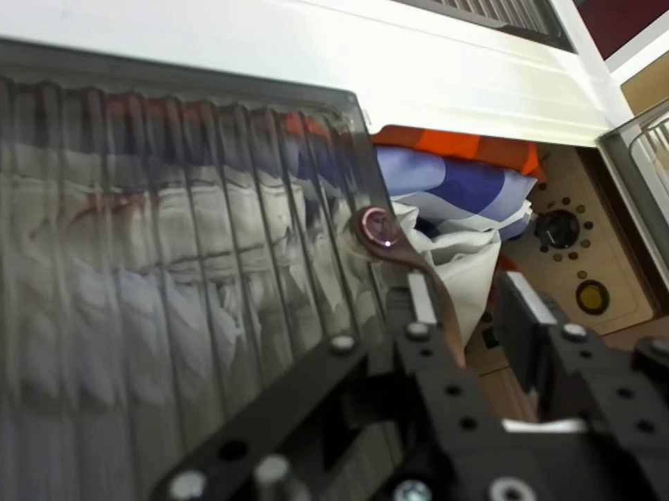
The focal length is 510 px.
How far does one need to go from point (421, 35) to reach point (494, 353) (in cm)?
25.2

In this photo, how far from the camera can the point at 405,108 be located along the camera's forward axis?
9.51 inches

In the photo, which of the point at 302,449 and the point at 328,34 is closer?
the point at 302,449

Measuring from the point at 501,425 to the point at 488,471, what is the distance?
1.4 centimetres

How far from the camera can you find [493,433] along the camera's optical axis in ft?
0.275

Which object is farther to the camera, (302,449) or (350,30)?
(350,30)

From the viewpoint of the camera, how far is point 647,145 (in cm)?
29.1

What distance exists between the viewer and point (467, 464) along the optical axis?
7.6 centimetres

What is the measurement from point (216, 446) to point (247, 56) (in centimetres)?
16.7

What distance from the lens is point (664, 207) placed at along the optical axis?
28.4 cm

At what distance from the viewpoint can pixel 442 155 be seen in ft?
0.965

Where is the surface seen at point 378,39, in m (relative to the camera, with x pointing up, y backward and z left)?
(0.103, -0.247, -0.021)

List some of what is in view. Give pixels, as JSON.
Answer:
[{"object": "door handle", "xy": [417, 259]}]

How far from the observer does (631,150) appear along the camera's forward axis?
0.976 ft

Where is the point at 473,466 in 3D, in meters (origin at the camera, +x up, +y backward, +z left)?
(-0.032, -0.075, -0.021)

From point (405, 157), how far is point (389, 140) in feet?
0.053

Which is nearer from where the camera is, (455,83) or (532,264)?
(455,83)

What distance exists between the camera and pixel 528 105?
284 millimetres
